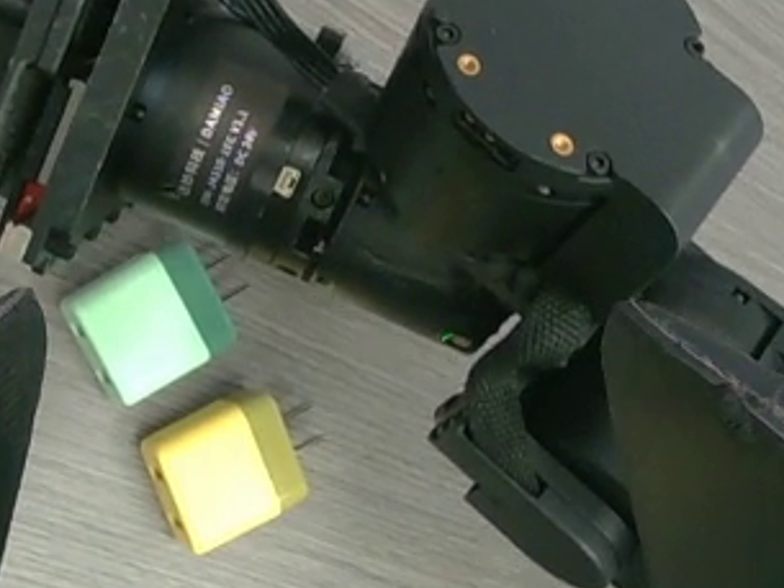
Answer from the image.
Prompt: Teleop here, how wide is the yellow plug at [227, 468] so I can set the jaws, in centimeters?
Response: 4.7 cm

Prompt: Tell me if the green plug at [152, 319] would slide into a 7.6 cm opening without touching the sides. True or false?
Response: true

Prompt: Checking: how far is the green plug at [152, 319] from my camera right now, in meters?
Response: 0.328 m

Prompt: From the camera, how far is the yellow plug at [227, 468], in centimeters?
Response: 33.5 cm

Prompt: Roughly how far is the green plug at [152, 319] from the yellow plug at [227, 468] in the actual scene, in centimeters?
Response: 5.6 cm

